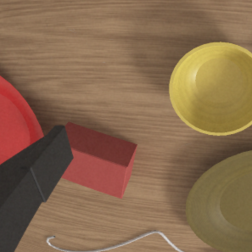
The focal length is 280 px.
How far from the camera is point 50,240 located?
1.612ft

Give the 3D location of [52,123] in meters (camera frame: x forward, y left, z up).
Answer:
(0.347, 0.093, 0.002)

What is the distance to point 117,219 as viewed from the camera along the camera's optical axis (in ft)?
1.320

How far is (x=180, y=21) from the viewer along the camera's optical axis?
24.4 cm

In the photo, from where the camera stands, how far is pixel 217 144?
29.5 cm

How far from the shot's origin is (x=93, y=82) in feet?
0.992

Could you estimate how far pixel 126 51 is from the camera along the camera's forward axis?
274 mm

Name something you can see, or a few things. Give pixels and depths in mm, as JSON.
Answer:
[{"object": "bowl", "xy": [219, 88], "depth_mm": 260}]

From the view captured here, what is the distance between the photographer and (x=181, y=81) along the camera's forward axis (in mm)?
255

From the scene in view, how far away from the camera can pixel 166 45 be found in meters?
0.259
